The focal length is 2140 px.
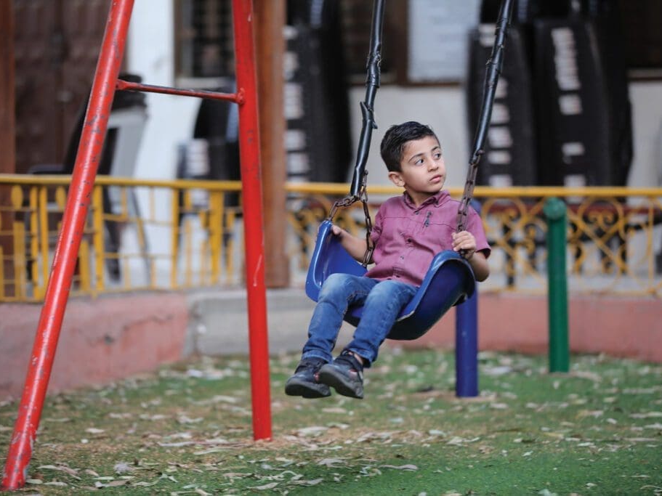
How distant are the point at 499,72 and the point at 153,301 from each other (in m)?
6.41

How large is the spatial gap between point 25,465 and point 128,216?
21.1 ft

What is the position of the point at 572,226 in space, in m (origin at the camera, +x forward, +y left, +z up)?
(16.15, -1.82, 0.16)

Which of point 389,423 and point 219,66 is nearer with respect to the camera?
point 389,423

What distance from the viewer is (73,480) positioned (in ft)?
25.8

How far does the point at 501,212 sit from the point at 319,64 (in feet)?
10.2

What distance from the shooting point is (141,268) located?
56.6ft

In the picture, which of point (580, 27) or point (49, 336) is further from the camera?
point (580, 27)

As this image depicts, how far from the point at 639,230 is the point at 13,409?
7.02 metres

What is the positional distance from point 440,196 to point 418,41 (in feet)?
37.5

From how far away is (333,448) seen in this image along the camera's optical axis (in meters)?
9.15

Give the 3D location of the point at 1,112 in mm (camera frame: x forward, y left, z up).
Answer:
(11932, 1835, 752)

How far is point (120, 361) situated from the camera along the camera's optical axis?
1286 cm

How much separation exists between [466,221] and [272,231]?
7.66 metres

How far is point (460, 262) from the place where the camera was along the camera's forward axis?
6.74m

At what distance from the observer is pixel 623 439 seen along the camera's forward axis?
9186 millimetres

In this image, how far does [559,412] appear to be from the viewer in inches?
419

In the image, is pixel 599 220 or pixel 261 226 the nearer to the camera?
pixel 261 226

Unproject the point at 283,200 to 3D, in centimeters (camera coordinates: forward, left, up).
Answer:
(1475, 33, 32)

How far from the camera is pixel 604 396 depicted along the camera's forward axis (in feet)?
37.5

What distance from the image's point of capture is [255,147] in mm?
9219

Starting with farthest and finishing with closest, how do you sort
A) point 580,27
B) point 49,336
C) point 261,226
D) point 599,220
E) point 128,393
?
point 580,27
point 599,220
point 128,393
point 261,226
point 49,336

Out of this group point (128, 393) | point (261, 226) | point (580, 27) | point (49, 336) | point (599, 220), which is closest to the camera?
point (49, 336)
